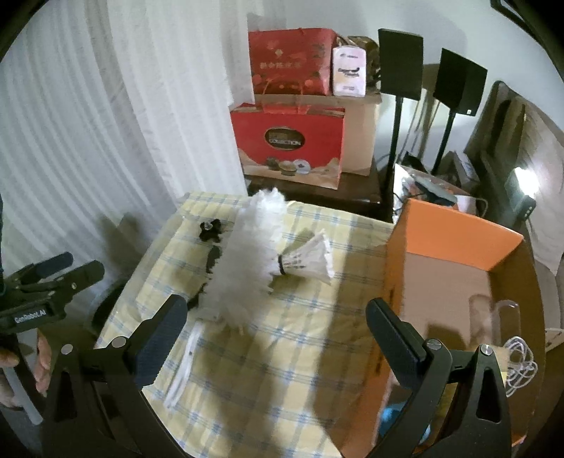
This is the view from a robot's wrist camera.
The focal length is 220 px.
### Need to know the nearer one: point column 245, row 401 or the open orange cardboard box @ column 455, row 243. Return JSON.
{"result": "point column 245, row 401"}

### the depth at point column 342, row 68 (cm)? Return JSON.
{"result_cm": 45.5}

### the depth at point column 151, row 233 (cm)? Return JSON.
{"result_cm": 50.7}

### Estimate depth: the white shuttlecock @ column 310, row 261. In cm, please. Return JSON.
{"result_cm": 24.3}

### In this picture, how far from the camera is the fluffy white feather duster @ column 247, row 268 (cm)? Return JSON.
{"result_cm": 23.2}

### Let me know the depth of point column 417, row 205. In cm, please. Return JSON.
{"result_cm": 22.1}

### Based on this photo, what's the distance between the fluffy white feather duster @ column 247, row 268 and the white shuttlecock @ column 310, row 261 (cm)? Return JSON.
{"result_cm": 7.1}

